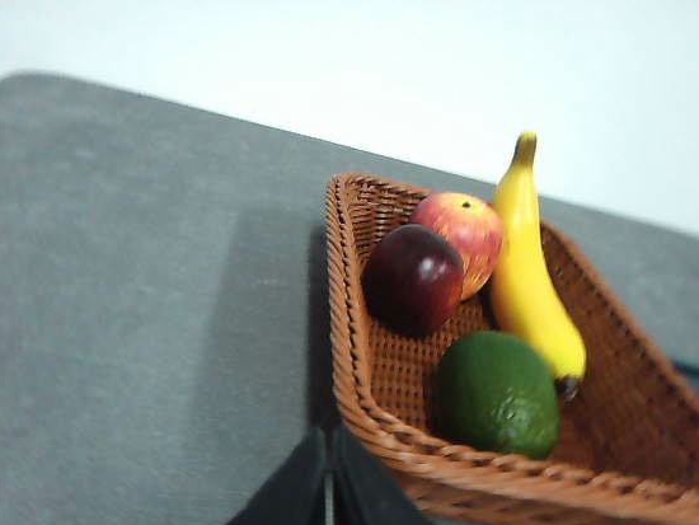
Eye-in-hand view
To bring the fingertips to the brown wicker basket at <638, 464>, the gripper must move 158 millimeters to the right, 110 millimeters down and 146 millimeters forward.
To line up with the banana at <528, 305>, the gripper must shift right.
Counting only the direction the gripper points, the banana at <528, 305> is ahead of the jaw tips by 245 millimeters.
